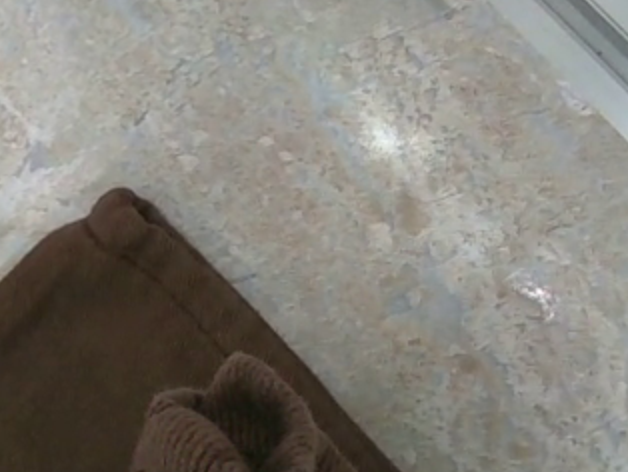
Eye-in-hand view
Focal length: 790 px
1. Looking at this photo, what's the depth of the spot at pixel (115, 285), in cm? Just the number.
21.7
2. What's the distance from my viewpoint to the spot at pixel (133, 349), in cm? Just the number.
21.5
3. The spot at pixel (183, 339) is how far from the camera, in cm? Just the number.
21.3
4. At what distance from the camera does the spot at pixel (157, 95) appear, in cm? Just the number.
22.5
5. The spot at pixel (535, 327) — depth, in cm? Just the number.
19.7
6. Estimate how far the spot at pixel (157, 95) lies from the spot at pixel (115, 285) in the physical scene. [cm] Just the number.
5.6
